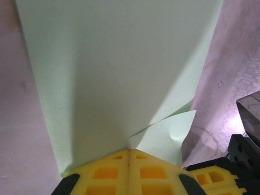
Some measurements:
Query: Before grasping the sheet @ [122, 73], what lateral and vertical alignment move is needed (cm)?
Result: 0.3 cm to the left / 5.1 cm up.
